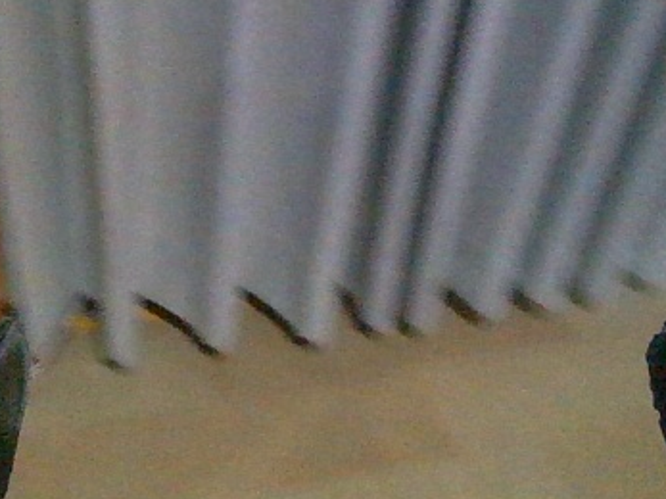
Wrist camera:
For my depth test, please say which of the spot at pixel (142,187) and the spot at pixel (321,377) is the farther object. the spot at pixel (321,377)
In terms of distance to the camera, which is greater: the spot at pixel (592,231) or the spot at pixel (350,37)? the spot at pixel (592,231)
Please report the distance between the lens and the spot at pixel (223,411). 93.1 centimeters
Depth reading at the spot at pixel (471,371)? 103.0 centimeters
